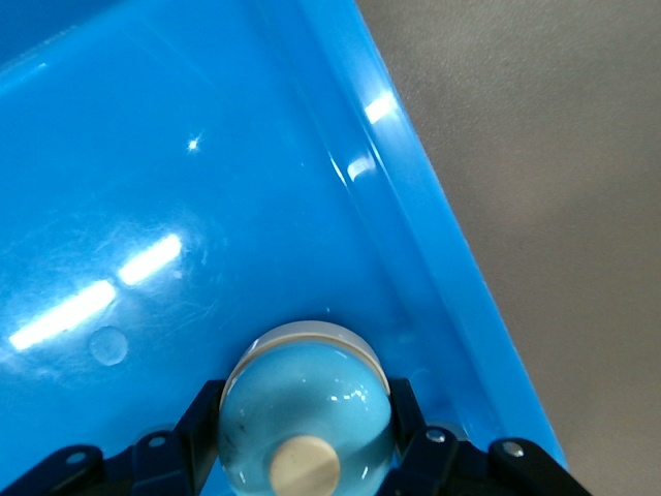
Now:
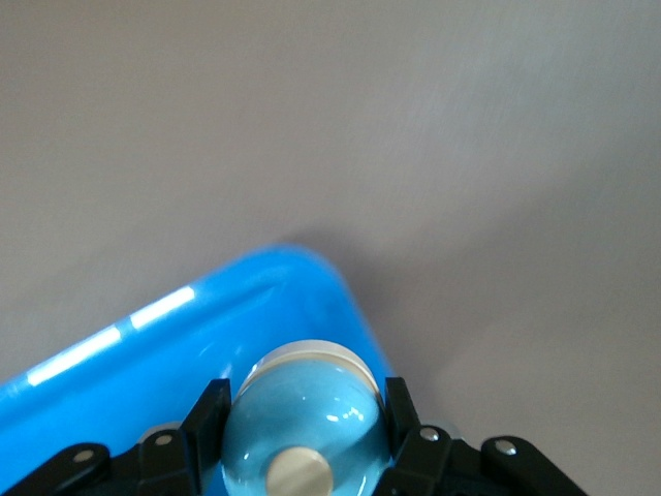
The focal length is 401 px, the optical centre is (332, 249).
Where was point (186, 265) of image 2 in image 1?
out of view
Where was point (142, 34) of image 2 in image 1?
out of view
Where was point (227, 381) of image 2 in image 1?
on the gripper
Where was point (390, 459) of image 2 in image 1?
on the gripper
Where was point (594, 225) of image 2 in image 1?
out of view
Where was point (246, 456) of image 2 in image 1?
moved
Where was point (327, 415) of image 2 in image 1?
moved
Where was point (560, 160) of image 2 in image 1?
out of view
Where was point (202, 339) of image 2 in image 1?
[87, 41]
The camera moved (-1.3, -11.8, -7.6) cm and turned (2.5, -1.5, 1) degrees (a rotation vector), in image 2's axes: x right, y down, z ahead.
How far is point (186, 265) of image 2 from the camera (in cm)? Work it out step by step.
In image 1: out of view, so can't triangulate
Depth by eye: about 22.7 cm
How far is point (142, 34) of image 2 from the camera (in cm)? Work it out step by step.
In image 1: out of view, so can't triangulate
Depth by eye: about 21.9 cm
